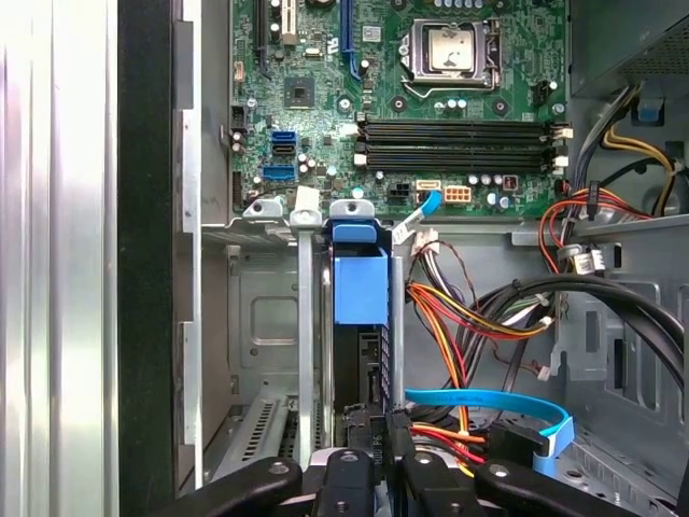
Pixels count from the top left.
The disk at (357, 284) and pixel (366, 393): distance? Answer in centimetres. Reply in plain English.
The real-world distance between the disk at (357, 284) and pixel (366, 393) is approximately 4.4 cm.
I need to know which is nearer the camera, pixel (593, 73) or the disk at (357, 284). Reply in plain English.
Between pixel (593, 73) and the disk at (357, 284), the one more in the foreground is the disk at (357, 284).
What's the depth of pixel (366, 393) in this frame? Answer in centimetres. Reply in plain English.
From the viewpoint of this photo, pixel (366, 393) is 17.1 cm away.
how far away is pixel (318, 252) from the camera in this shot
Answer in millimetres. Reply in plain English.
Pixel (318, 252) has a depth from the camera of 177 mm.
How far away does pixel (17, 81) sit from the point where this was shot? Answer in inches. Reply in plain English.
Pixel (17, 81) is at a depth of 12.4 in.
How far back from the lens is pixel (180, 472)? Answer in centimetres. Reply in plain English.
The distance between the lens and pixel (180, 472) is 15.1 cm.
